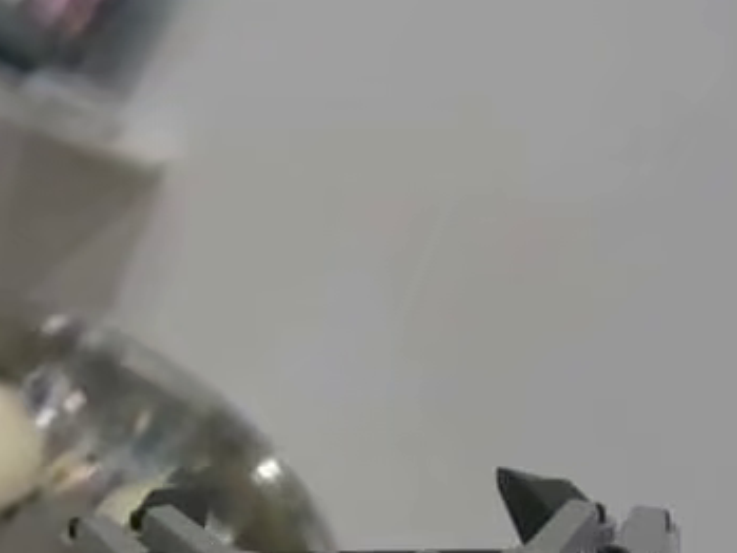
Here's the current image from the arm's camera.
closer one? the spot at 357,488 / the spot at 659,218 the spot at 659,218
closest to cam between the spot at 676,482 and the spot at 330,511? the spot at 676,482
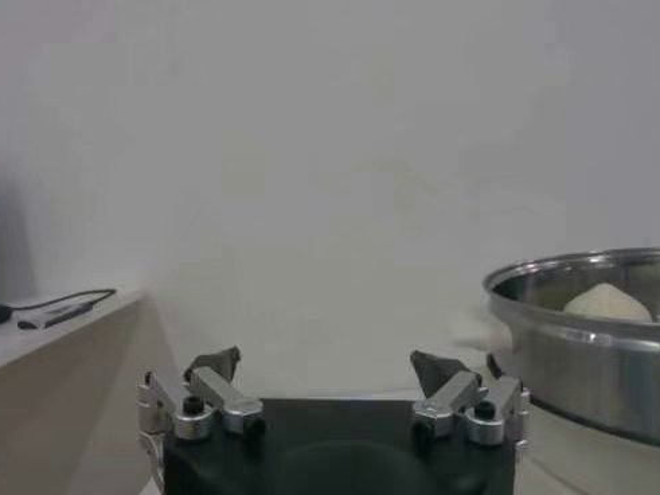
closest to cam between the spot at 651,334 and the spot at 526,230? the spot at 651,334
